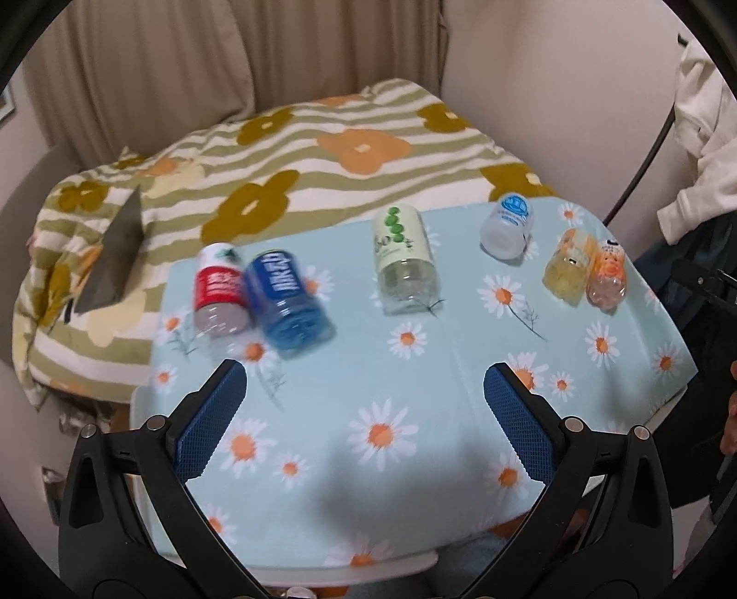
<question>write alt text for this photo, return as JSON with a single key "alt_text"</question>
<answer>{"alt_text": "An open gripper over a light blue daisy-print tablecloth with several drink bottles on it, and a bed with a striped floral blanket behind."}</answer>
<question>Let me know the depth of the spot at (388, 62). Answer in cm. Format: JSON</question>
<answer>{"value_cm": 118.4}</answer>
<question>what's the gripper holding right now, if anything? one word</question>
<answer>Nothing</answer>
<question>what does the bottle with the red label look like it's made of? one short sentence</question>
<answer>It looks like clear plastic.</answer>
